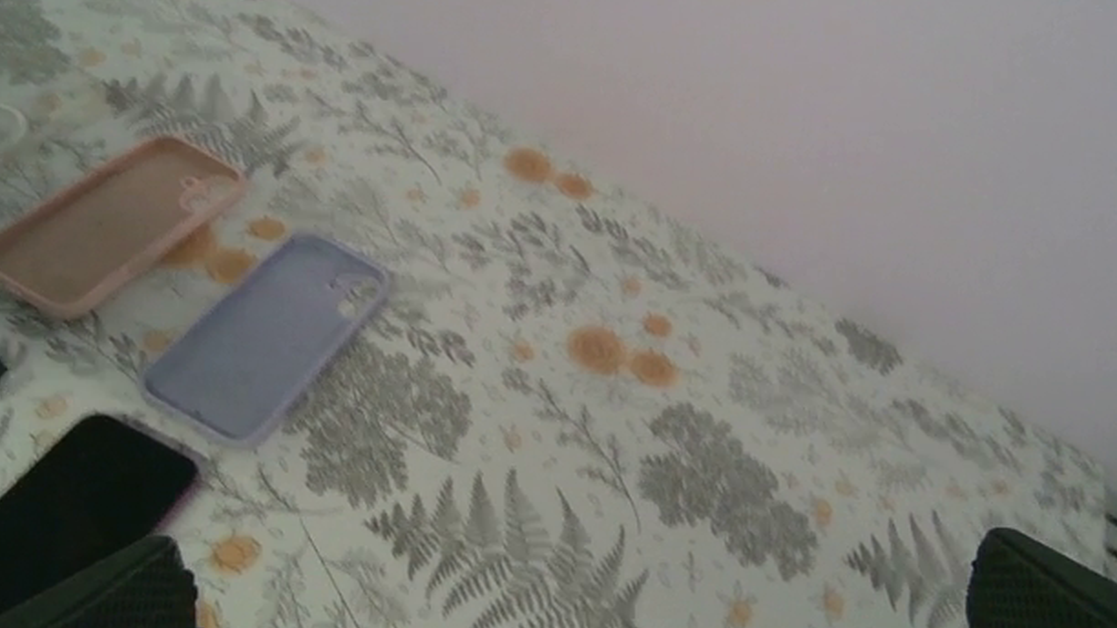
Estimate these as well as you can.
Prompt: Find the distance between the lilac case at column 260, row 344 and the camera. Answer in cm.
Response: It's about 46.5 cm away.

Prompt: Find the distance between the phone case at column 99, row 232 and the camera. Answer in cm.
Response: It's about 48.0 cm away.

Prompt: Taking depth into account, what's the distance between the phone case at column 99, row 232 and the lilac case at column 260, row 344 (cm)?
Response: About 12.7 cm, straight-line.

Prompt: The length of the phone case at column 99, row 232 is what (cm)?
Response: About 15.2 cm.

